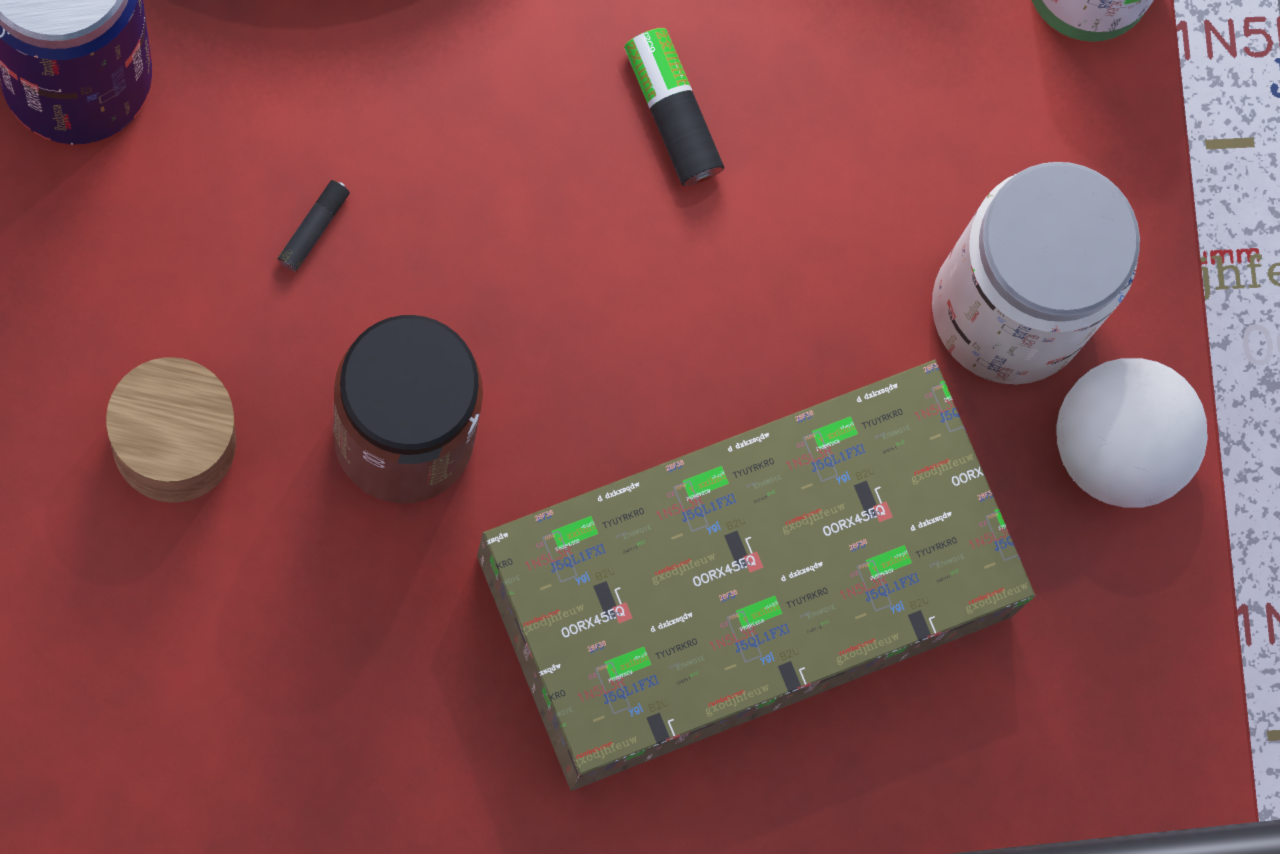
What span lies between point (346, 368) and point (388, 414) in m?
0.026

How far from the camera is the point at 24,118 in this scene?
5.696 ft

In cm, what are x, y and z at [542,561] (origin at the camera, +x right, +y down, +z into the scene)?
(-4.2, 5.8, 167.3)

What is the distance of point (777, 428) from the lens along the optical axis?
5.555 feet

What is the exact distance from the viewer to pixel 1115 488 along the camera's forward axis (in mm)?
1714

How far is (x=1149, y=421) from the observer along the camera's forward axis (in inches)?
66.98

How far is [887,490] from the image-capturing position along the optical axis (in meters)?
1.692

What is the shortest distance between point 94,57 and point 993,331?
15.83 inches

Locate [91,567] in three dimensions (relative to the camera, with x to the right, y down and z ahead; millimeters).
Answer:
(-241, 62, 1718)

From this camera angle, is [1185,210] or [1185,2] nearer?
[1185,210]

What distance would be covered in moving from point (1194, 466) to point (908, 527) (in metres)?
0.134

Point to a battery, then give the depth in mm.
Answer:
(313, 225), 1747 mm

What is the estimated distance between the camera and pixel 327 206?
5.739 feet

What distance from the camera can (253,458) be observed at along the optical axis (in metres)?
1.734

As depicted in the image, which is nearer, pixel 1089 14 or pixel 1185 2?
pixel 1089 14

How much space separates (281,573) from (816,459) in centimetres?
24.2

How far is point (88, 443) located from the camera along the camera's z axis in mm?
1729
